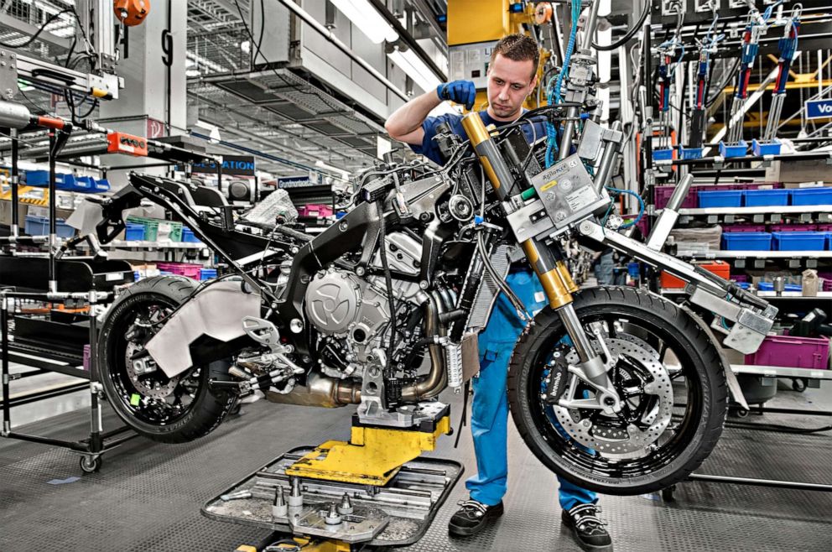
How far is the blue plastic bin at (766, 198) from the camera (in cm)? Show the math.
Opposite edges: (743, 198), (788, 197)
Physical size ≈ 28.3 cm
Size in the image = √((788 - 743)² + (198 - 197)²) = 45 px
Focal length ≈ 570 px
Distance = focal length × physical size / size in the image = 570 × 28.3 / 45 = 358.5 cm
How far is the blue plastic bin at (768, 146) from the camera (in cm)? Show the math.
Opposite edges: (752, 147), (781, 146)
Physical size ≈ 16.2 cm
Size in the image = √((781 - 752)² + (147 - 146)²) = 29 px
Distance = focal length × physical size / size in the image = 570 × 16.2 / 29 = 318.4 cm
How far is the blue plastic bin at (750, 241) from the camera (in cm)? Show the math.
Opposite edges: (722, 241), (772, 241)
Physical size ≈ 32.2 cm
Size in the image = 772 - 722 = 50 px
Distance = focal length × physical size / size in the image = 570 × 32.2 / 50 = 367.1 cm
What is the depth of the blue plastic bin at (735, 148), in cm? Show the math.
Opposite edges: (719, 150), (748, 148)
Physical size ≈ 16.4 cm
Size in the image = √((748 - 719)² + (150 - 148)²) = 29 px
Distance = focal length × physical size / size in the image = 570 × 16.4 / 29 = 322.3 cm
